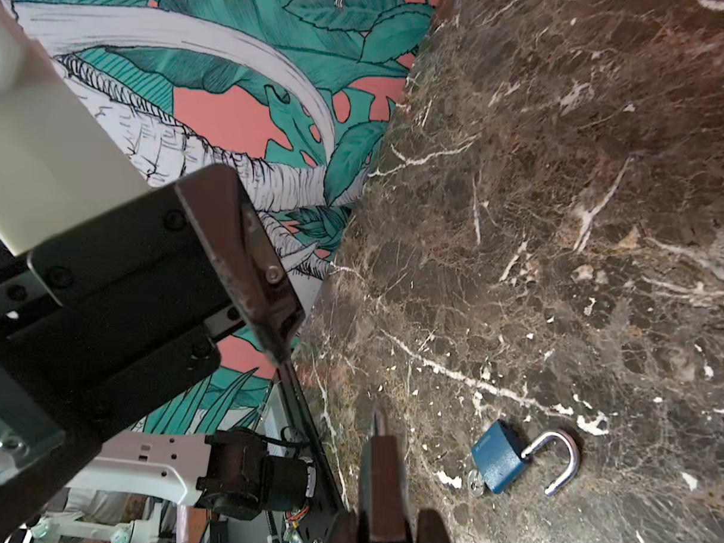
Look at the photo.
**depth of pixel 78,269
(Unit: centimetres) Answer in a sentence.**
That's 14.0 cm.

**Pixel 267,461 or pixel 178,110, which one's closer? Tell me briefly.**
pixel 267,461

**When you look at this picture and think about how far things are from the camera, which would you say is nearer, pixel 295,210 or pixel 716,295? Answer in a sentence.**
The closer one is pixel 716,295.

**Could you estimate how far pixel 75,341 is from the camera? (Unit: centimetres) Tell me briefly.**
15.3 cm from the camera.

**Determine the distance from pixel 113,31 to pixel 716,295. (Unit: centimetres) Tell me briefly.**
Estimated: 74.1 cm.

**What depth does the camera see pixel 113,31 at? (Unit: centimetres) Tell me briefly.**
Approximately 60.1 cm.

